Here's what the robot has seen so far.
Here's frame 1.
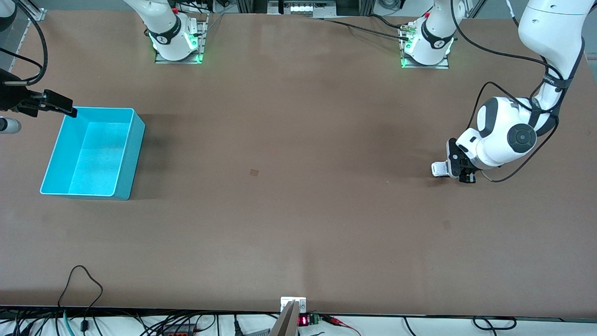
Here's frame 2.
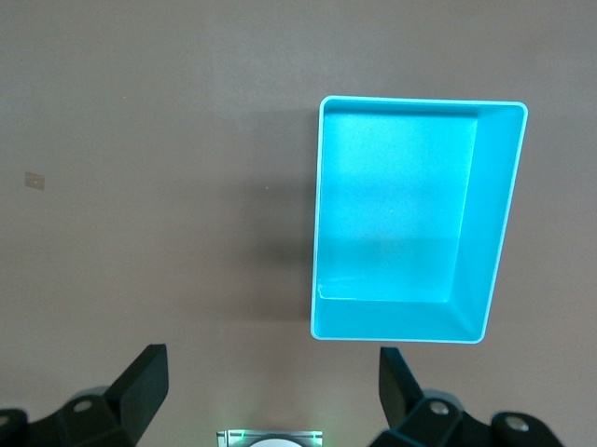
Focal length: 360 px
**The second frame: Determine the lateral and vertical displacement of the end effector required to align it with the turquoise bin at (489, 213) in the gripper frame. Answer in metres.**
0.267 m to the right, 0.038 m up

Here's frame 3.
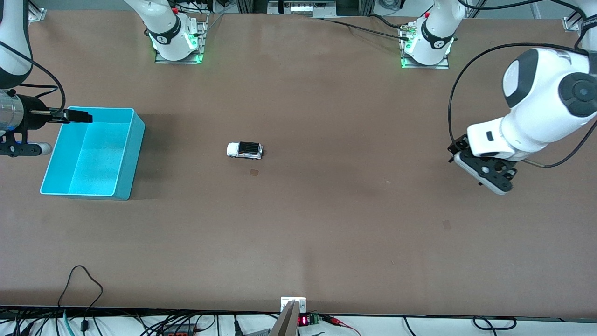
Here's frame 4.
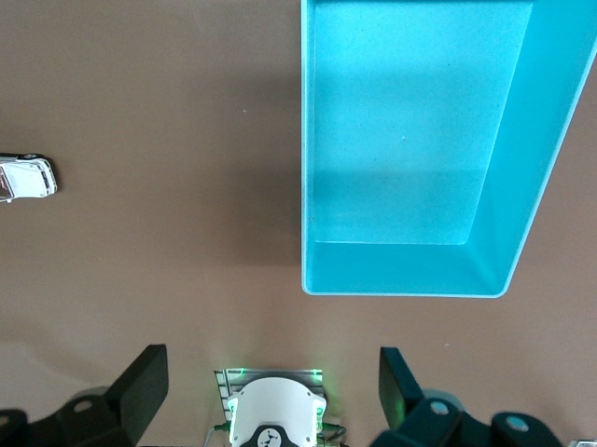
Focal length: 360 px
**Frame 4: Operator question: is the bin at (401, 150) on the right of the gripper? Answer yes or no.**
yes

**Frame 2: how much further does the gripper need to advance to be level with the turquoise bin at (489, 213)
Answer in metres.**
0.323 m

